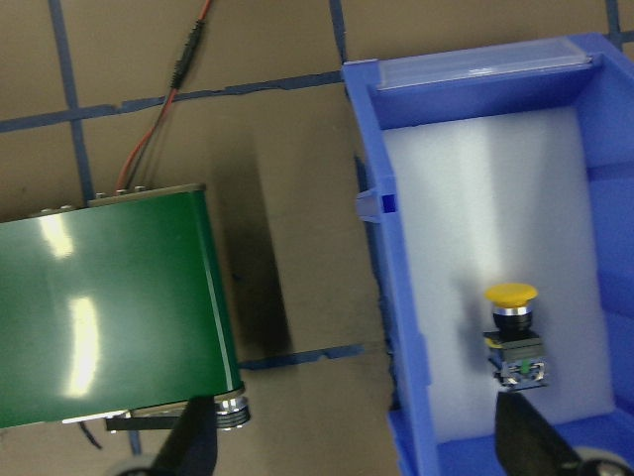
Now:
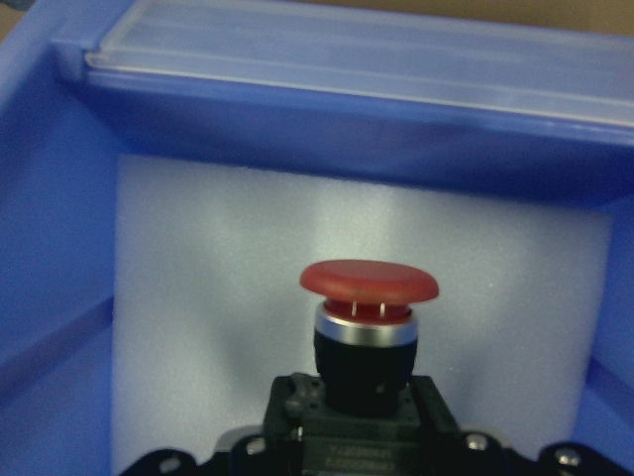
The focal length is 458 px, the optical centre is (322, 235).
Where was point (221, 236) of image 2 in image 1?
[414, 159]
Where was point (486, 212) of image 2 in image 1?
[524, 120]
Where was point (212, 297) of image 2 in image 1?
[416, 188]
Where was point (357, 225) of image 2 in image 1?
[471, 139]
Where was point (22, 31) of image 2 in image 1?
[351, 83]
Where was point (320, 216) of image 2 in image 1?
[455, 139]
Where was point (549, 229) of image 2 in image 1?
[551, 120]
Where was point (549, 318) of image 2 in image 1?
[563, 158]
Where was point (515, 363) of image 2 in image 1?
[555, 182]
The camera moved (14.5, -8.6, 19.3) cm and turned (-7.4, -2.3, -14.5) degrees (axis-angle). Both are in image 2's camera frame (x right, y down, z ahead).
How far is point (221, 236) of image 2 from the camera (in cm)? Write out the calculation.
Match in image 1: (414, 159)
Lens distortion: small
With the camera's turn undone = (414, 159) rotated by (7.4, 2.3, 14.5) degrees = (460, 125)
Shift in x = 460 − 221 = 239 px
Pixels from centre = 460 − 322 = 138 px
Depth = (focal length × move right − pixels from centre × move ahead) / shift = (458 × 14.5 − 138 × 19.3) / 239 = (6641 − 2663.4) / 239 = 3977.6 / 239 = 16.6 cm
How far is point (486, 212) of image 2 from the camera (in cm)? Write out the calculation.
Match in image 1: (524, 120)
Lens distortion: small
With the camera's turn undone = (524, 120) rotated by (7.4, 2.3, 14.5) degrees = (585, 113)
Shift in x = 585 − 486 = 99 px
Pixels from centre = 585 − 322 = 263 px
Depth = (focal length × move right − pixels from centre × move ahead) / shift = (458 × 14.5 − 263 × 19.3) / 99 = (6641 − 5075.9) / 99 = 1565.1 / 99 = 15.8 cm
